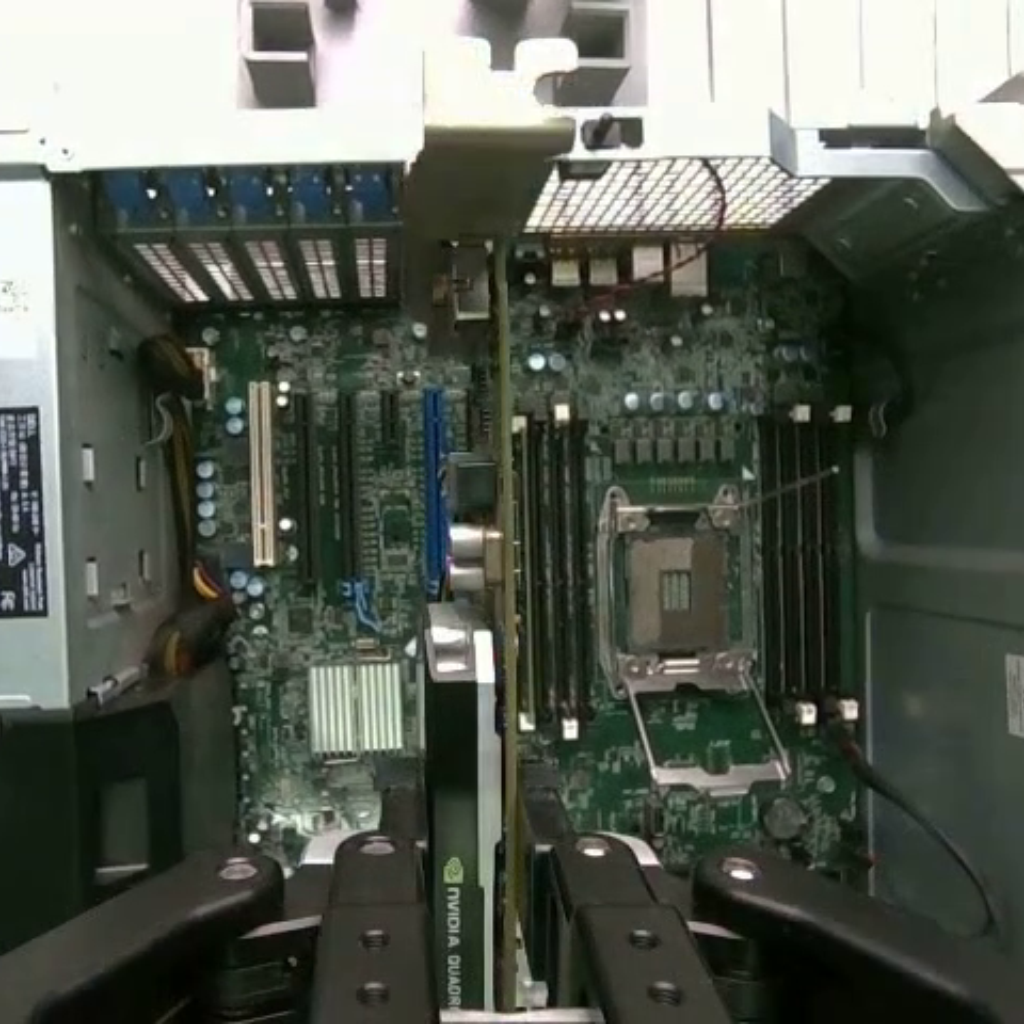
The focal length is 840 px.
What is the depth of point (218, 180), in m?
0.281
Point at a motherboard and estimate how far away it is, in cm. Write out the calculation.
Location: (677, 417)
Endpoints: (228, 575), (849, 554)
Size in the image = √((849 − 228)² + (575 − 554)²) = 621 px
Physical size ≈ 30.2 cm
Distance from the camera = focal length × physical size ÷ size in the image = 840 × 30.2 ÷ 621 = 40.9 cm
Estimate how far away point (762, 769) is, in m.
0.361
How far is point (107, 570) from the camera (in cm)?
29.8
